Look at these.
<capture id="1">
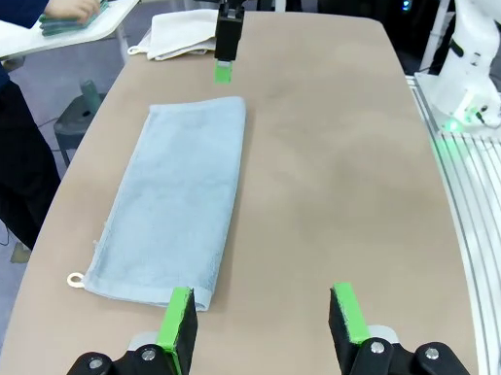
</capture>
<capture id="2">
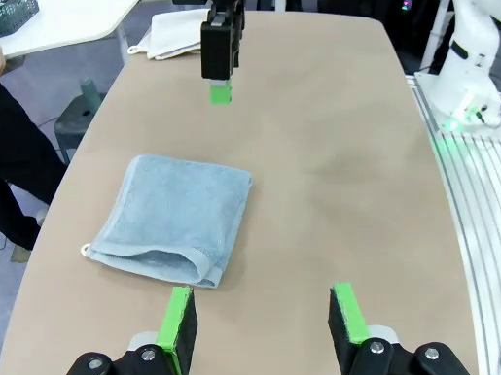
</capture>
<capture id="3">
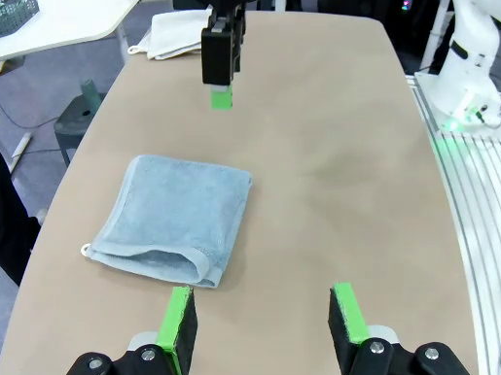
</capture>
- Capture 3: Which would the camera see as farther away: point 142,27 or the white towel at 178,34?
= point 142,27
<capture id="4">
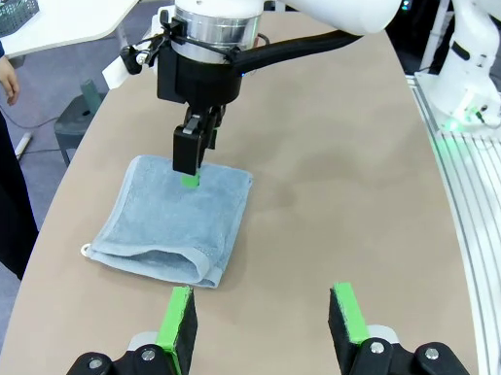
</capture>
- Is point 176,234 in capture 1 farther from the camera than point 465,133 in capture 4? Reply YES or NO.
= NO
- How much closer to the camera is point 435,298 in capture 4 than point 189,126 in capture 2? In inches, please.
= 8.0
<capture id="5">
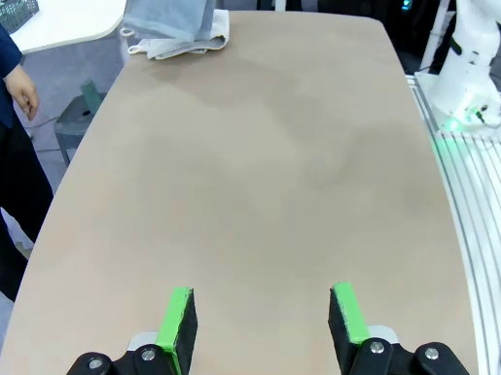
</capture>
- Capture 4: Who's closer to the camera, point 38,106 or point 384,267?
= point 384,267
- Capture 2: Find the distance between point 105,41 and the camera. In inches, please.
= 103.9
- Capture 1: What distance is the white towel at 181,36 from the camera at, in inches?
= 29.4
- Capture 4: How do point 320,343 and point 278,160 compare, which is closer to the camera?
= point 320,343
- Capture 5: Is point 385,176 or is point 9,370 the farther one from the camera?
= point 385,176
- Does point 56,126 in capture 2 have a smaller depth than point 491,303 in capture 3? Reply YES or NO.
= NO
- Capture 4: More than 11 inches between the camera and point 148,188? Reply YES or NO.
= YES
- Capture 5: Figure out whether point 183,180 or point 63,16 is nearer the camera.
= point 183,180
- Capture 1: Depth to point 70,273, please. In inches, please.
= 16.5
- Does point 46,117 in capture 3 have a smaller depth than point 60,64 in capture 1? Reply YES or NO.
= YES
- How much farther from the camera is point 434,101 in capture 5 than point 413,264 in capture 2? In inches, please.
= 15.2
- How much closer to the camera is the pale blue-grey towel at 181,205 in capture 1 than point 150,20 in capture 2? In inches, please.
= 93.1
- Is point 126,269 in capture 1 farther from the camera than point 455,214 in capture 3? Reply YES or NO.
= NO
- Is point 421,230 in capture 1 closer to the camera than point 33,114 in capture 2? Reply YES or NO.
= YES
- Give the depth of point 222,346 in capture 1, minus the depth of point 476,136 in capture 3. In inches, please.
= -15.1
